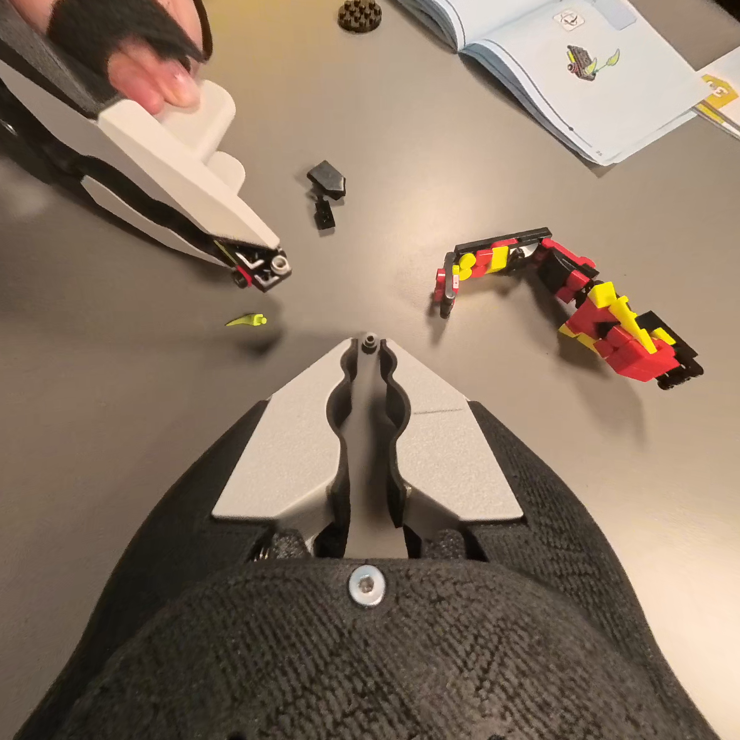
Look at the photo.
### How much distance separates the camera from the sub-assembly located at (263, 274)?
I'd say 13.5 cm.

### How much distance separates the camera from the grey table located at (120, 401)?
I'd say 14.9 cm.

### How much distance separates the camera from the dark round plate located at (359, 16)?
I'd say 22.3 cm.

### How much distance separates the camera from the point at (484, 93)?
I'd say 20.6 cm.

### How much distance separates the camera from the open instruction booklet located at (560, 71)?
I'd say 19.7 cm.

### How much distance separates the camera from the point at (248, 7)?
I'd say 23.5 cm.

